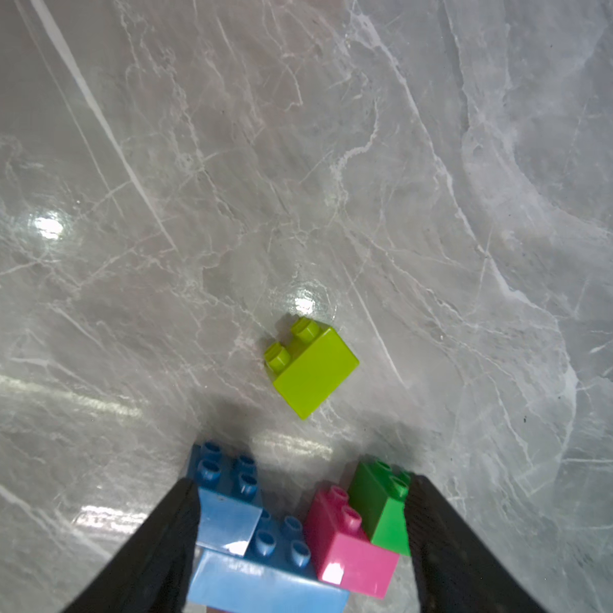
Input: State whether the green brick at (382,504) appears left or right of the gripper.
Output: I'm going with right.
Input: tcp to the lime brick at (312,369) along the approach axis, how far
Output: The lime brick at (312,369): 4.7 cm.
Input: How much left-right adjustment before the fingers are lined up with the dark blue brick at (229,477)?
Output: I'd say 3.2 cm left.
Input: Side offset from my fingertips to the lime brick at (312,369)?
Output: From here, 0.3 cm right.
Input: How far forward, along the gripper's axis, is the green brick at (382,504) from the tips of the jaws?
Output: Approx. 3.2 cm.
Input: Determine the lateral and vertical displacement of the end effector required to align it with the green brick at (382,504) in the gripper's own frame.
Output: It's 3.3 cm right and 5.1 cm down.
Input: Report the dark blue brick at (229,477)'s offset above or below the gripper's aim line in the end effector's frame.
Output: Move 3.8 cm down.
